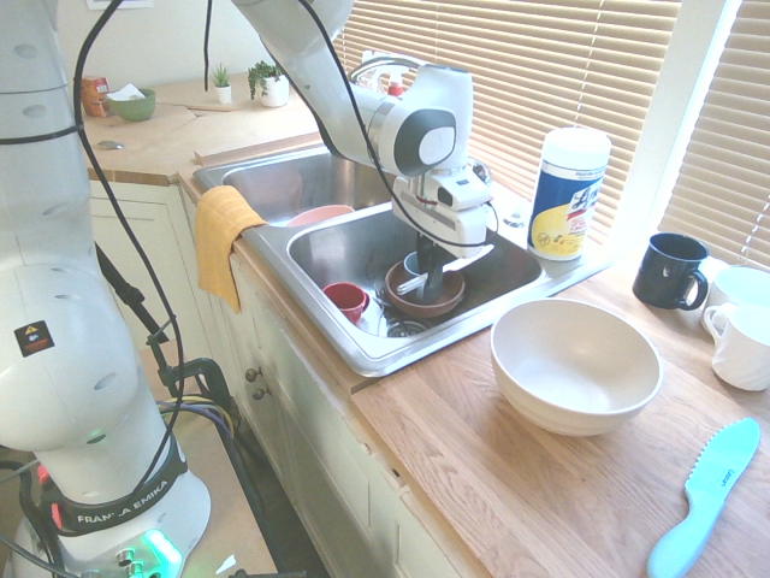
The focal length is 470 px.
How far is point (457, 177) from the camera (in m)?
0.685
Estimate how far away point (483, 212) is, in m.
0.686
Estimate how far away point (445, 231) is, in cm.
71.5
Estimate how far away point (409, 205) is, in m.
0.780
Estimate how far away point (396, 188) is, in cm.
79.8
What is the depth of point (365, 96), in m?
0.623
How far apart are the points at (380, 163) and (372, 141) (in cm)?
2.9
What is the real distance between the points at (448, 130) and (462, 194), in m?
0.097
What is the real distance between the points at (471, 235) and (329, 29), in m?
0.345
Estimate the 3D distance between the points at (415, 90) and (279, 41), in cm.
21.2
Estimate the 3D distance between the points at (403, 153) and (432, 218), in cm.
17.3
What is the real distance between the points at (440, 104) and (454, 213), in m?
0.148
